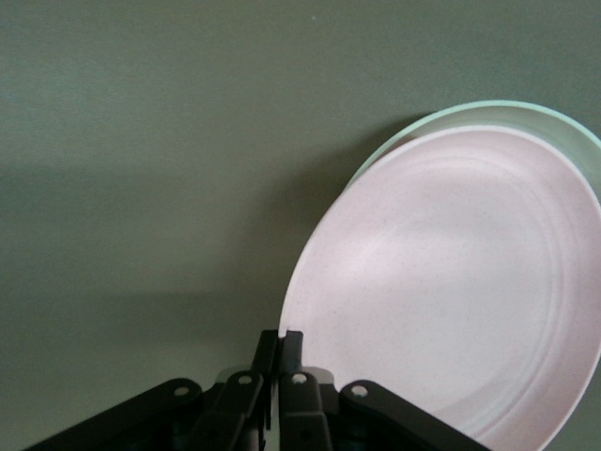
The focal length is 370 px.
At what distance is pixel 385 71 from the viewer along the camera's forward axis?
20.5 cm

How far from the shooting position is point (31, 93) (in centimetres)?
18.9

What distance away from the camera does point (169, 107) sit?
19.8 centimetres

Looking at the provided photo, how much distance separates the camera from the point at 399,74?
20.6 centimetres

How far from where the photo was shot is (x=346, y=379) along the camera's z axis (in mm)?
188

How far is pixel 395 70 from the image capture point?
205 mm

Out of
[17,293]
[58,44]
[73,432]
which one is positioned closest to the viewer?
[73,432]

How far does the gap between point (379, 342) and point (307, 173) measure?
0.102m

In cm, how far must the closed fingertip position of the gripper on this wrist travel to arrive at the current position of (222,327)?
7.5

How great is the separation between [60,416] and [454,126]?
11.34 inches

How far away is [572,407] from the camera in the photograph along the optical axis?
7.59 inches

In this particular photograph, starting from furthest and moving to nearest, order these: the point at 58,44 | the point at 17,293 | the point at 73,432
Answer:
the point at 17,293, the point at 58,44, the point at 73,432

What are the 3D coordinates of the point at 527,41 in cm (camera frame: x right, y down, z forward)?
(13.0, -10.9, 20.9)

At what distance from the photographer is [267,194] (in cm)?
21.3

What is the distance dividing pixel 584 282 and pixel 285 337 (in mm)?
159

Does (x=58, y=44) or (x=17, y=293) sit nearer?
(x=58, y=44)

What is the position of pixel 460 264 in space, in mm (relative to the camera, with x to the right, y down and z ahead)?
(82, 18, 190)

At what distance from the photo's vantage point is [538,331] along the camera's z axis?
0.200 m

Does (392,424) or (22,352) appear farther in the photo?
(22,352)

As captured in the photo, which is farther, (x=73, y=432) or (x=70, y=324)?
(x=70, y=324)

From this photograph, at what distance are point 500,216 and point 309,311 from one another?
0.348 ft

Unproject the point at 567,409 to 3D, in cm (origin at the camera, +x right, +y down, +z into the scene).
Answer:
(14.1, 9.6, 19.3)

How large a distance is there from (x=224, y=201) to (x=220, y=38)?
0.088 m

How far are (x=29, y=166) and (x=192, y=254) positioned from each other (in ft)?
0.323

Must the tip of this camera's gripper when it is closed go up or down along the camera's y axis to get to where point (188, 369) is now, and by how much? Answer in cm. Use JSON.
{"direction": "down", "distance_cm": 2.7}

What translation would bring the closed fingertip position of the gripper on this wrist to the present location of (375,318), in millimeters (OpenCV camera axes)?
(48, -16, 26)

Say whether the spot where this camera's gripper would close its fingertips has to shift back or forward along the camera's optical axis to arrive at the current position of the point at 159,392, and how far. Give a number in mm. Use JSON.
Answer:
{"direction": "back", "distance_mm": 55}
